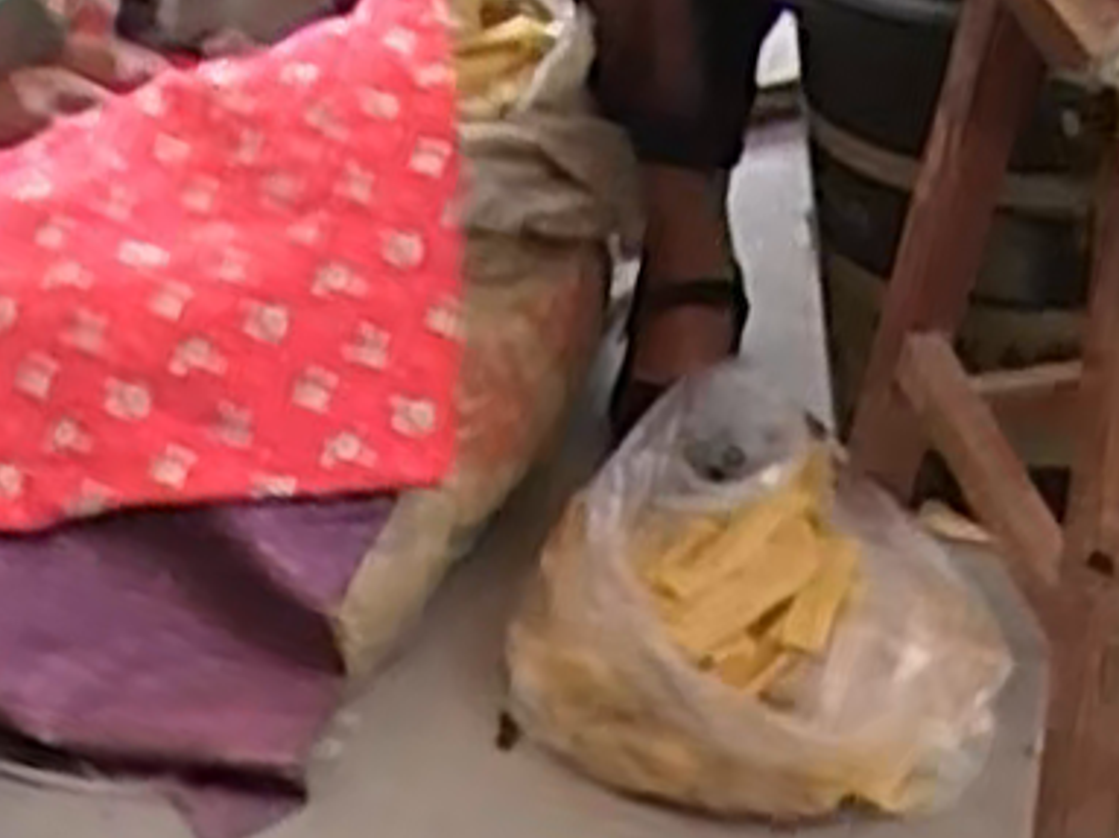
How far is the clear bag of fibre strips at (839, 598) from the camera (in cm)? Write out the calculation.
Endpoints: (502, 659), (1014, 659)
Physical size ~ 27.5 cm
Size in pixels = 1014 - 502 = 512 px
Focal length ~ 2150 px
Distance from the camera = focal length * physical size / size in pixels = 2150 * 27.5 / 512 = 115.5 cm
